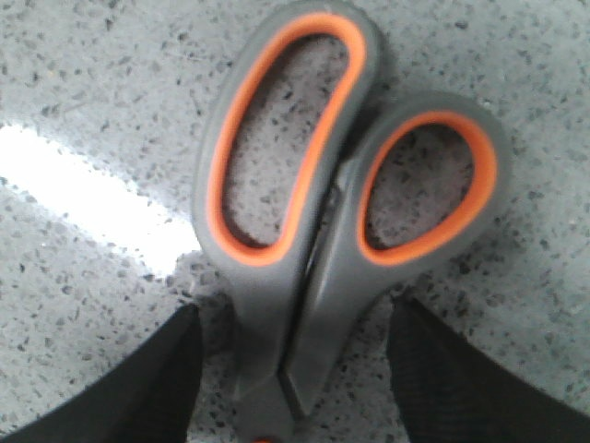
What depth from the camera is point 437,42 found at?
0.12 meters

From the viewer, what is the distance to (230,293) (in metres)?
0.12

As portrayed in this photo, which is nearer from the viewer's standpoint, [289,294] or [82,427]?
[82,427]

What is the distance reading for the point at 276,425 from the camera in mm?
125

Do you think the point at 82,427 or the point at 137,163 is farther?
the point at 137,163

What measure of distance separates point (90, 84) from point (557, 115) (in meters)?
0.13

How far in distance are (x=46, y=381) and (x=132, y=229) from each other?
0.05m

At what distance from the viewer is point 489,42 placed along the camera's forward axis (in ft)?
0.41

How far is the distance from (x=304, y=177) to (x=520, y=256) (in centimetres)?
6.8

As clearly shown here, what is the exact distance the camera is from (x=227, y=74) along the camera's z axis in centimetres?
12.1

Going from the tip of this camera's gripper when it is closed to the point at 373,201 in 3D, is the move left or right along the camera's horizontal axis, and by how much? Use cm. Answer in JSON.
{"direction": "right", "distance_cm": 2.0}

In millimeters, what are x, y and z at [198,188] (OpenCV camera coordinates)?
(-26, -6, 115)

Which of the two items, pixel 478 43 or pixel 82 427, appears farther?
pixel 478 43

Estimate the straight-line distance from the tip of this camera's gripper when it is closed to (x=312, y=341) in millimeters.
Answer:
5

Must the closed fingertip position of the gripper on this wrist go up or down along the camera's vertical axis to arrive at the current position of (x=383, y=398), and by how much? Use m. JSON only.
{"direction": "down", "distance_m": 0.022}

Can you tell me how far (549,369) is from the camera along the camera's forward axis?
0.440 feet

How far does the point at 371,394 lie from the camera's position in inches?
5.20

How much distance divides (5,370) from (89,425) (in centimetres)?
7.9

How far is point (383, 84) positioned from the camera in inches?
4.87

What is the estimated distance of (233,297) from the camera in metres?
0.12

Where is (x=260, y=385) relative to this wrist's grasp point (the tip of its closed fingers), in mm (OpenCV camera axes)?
(-11, 15, 5)

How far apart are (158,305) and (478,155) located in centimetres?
9.5

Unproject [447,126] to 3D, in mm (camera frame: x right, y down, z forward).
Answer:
(41, -23, 125)

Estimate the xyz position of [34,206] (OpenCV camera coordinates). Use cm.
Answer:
(-7.1, -0.2, 12.2)

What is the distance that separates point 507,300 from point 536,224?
0.076 feet
